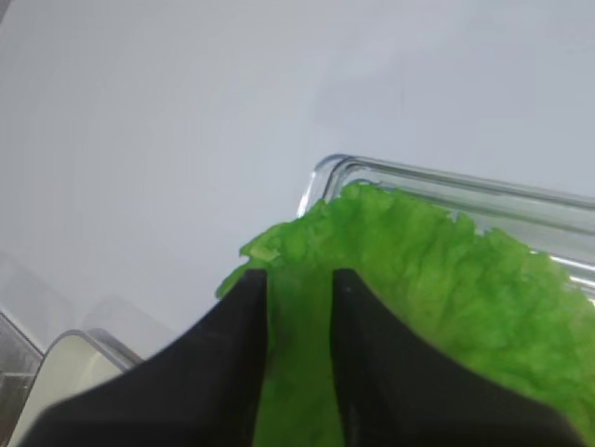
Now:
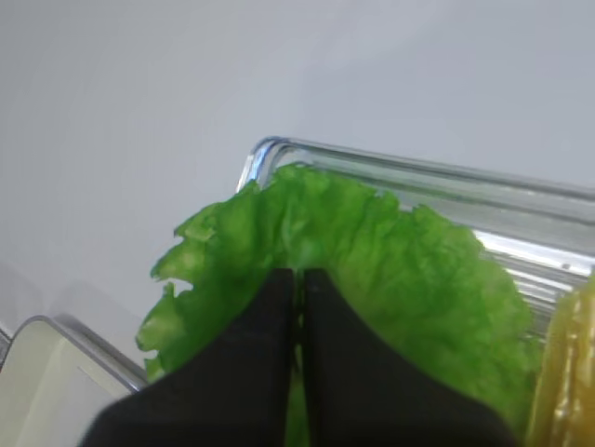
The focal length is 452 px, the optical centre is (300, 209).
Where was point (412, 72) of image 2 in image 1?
[473, 89]
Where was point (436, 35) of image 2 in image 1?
[499, 52]
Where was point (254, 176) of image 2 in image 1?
[321, 195]
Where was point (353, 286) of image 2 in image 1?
[424, 313]
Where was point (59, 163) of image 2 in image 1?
[97, 175]
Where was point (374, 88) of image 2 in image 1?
[431, 105]
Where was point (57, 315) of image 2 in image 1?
[91, 329]
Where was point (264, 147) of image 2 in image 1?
[330, 165]
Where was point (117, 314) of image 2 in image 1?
[154, 330]
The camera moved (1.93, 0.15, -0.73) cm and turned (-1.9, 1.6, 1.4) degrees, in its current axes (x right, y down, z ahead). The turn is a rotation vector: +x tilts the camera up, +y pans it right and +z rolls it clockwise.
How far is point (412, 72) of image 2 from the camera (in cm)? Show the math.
Same point in image 1: (473, 89)
Lens distortion: small
With the camera's turn undone = (473, 89) rotated by (1.9, -1.6, -1.4) degrees = (457, 70)
Parallax in x = 457 - 412 = 45 px
Pixels from centre = 457 - 300 = 157 px
Depth = (focal length * move right - pixels from centre * move ahead) / parallax = (452 * 1.93 - 157 * (-0.73)) / 45 = (872.36 - (-114.61)) / 45 = 986.97 / 45 = 21.9 cm
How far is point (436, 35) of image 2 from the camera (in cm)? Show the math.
Same point in image 1: (499, 52)
Lens distortion: small
With the camera's turn undone = (499, 52) rotated by (1.9, -1.6, -1.4) degrees = (482, 32)
Parallax in x = 482 - 436 = 46 px
Pixels from centre = 482 - 300 = 182 px
Depth = (focal length * move right - pixels from centre * move ahead) / parallax = (452 * 1.93 - 182 * (-0.73)) / 46 = (872.36 - (-132.86)) / 46 = 1005.22 / 46 = 21.9 cm
